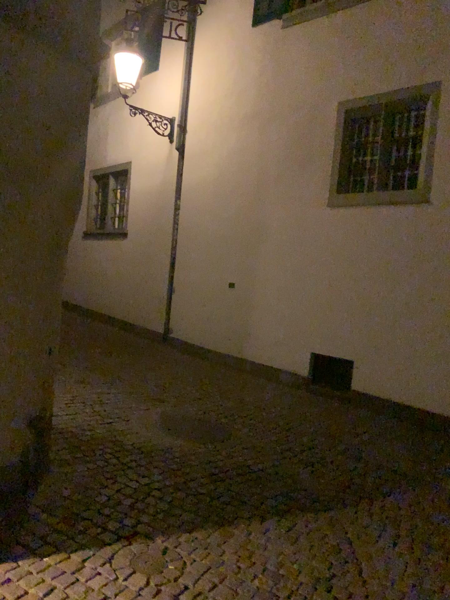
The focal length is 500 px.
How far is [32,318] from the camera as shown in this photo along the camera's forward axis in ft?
10.3

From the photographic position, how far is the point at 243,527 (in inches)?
120

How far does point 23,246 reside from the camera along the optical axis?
3043 millimetres

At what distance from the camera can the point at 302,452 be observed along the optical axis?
442 centimetres

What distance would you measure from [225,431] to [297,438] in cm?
70

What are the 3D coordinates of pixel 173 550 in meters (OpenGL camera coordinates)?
(-0.28, -1.40, -2.71)

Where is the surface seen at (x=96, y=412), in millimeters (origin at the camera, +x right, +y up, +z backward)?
(-1197, -1113, -4660)

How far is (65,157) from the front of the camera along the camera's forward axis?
323cm

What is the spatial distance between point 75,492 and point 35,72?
260cm

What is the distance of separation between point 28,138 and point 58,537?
2280mm

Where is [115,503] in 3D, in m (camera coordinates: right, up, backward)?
(-0.69, -1.32, -3.12)

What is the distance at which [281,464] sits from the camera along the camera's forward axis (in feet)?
13.5

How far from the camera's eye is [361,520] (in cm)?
332

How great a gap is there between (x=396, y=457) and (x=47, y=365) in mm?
3100

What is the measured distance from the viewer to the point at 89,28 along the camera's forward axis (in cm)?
332

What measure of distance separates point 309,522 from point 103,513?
1.30 m

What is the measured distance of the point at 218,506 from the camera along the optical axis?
3273 millimetres
